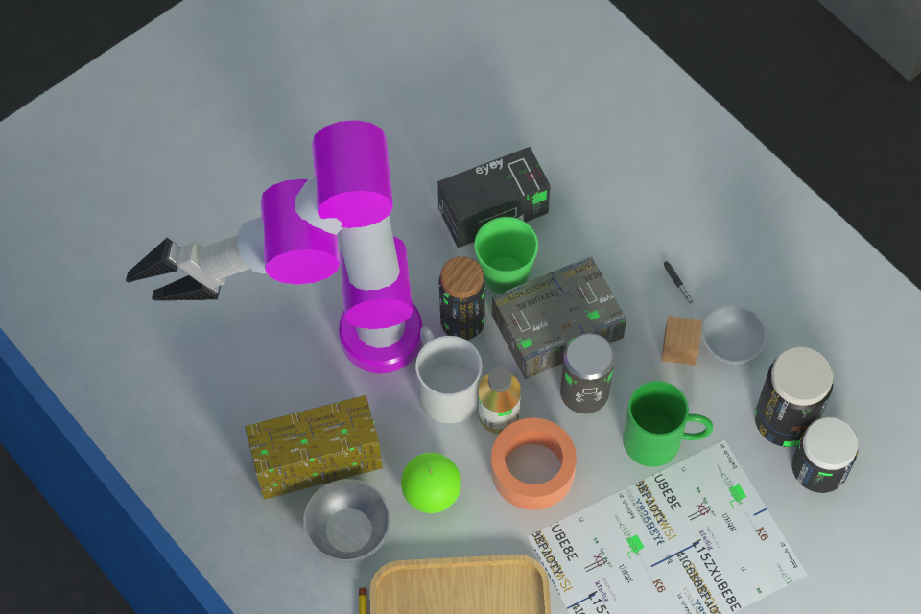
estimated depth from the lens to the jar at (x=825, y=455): 2.36 meters
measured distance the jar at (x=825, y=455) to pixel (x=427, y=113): 0.77 meters
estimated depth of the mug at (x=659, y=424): 2.48 meters
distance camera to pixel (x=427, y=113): 2.71 meters
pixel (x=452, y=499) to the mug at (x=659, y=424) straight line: 0.30 meters
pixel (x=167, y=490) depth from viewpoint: 2.45 meters
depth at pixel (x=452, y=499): 2.40 meters
